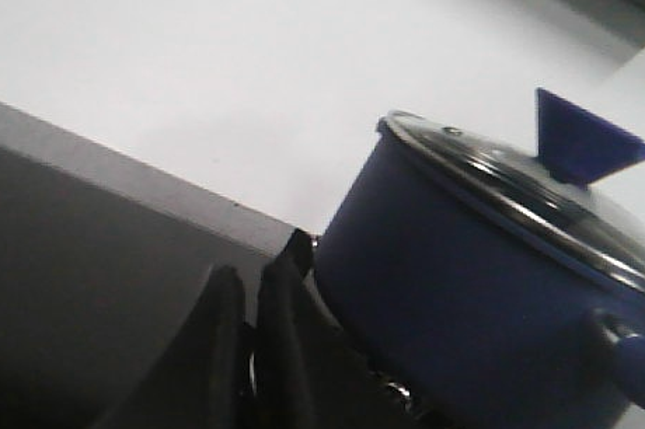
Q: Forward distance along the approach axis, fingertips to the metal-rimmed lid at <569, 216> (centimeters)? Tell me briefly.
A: 14.6 centimetres forward.
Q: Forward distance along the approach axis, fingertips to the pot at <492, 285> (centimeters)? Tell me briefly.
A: 12.9 centimetres forward.
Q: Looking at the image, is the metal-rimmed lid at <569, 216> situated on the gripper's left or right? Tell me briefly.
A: Right, judging by the image.
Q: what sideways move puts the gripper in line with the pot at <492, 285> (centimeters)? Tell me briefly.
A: Roughly 9.4 centimetres to the right for the pot at <492, 285>.
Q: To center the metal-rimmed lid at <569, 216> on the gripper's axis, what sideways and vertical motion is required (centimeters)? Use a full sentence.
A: It's 12.8 centimetres to the right and 6.2 centimetres down in the gripper's frame.
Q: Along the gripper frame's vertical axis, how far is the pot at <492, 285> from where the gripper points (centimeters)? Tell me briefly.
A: Move the gripper 8.2 centimetres down.
